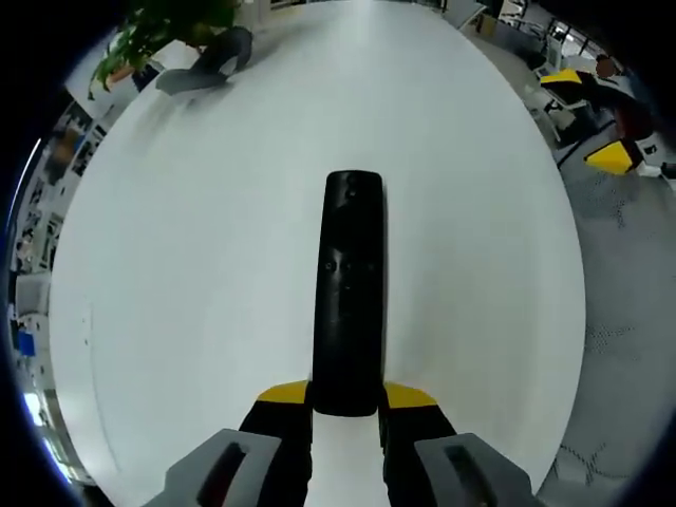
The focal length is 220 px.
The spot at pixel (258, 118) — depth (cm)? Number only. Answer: 17.7
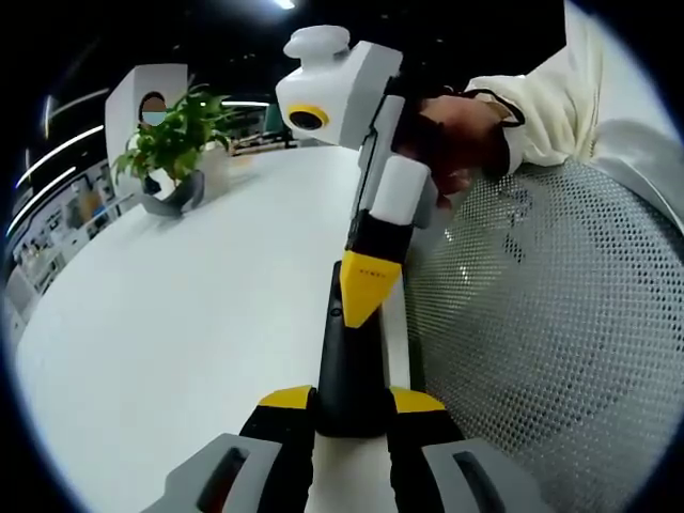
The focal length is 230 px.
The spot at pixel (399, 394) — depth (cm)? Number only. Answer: 9.1
